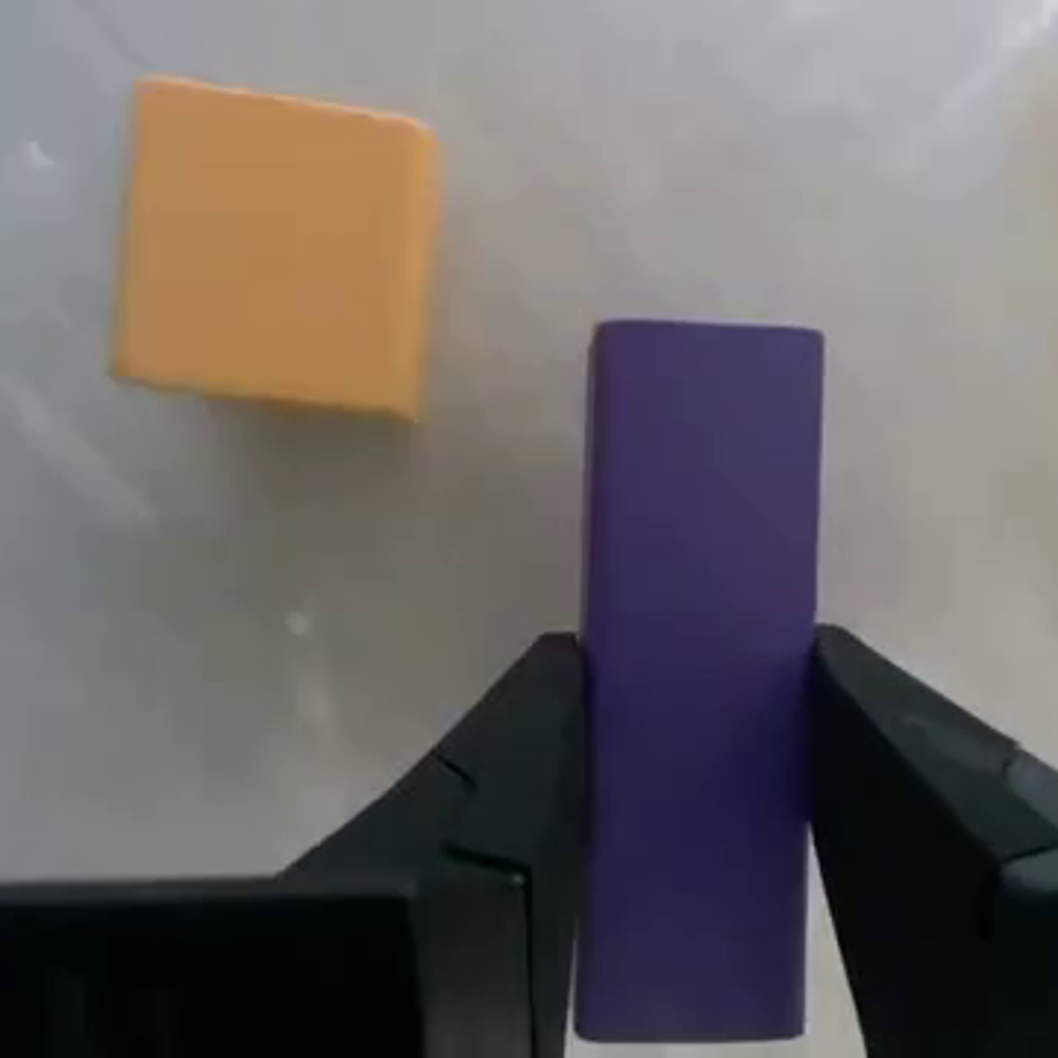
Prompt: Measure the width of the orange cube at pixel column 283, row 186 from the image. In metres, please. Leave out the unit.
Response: 0.029

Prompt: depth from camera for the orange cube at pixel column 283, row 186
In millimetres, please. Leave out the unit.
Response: 93

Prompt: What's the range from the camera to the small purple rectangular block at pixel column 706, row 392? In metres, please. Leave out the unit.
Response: 0.098

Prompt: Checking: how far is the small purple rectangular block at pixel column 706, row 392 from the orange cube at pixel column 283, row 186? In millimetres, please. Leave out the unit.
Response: 46

